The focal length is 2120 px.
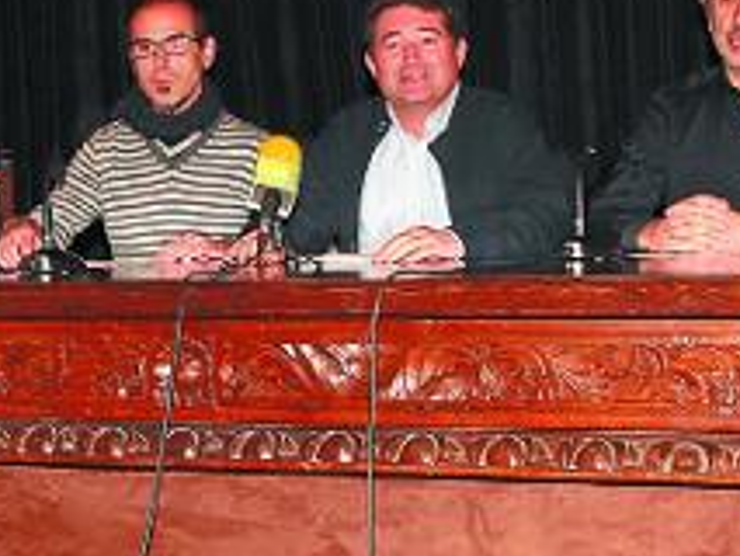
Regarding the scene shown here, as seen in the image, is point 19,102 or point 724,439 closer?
point 724,439

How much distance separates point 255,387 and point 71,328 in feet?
0.89

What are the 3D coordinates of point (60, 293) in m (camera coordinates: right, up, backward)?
(-0.39, -0.02, -2.65)

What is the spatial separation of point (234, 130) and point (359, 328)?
4.84ft

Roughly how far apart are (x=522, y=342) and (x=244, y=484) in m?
0.48

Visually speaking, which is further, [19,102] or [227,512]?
[19,102]

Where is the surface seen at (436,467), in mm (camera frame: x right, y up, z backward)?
(78, -224, -2513)

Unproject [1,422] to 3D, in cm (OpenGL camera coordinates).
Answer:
(-48, -19, -277)

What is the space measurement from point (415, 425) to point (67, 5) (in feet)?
10.1

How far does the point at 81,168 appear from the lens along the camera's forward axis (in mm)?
4058

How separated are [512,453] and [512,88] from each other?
2434mm

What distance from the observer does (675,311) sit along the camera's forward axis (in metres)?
2.33

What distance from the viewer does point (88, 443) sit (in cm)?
270

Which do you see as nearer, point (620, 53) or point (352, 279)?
point (352, 279)

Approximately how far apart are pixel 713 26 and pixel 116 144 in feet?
3.84

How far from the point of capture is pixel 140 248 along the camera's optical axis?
156 inches

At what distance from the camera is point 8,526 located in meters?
2.92

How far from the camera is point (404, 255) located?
3008 millimetres

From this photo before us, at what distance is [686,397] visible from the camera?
7.88ft

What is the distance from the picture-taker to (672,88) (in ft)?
11.9

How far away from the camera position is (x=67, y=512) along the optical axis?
9.42 ft
